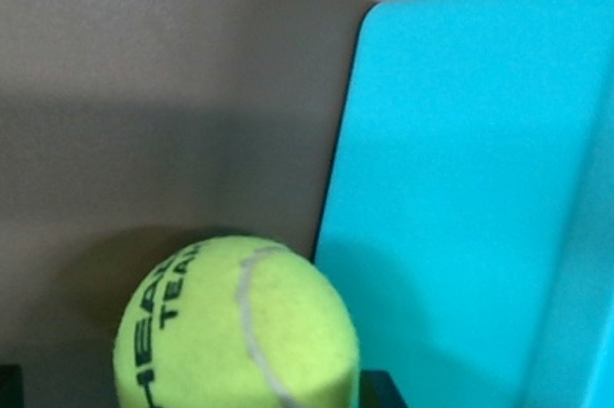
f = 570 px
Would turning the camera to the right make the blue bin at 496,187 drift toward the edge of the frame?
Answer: No.
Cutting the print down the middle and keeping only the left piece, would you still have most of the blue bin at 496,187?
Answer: No.
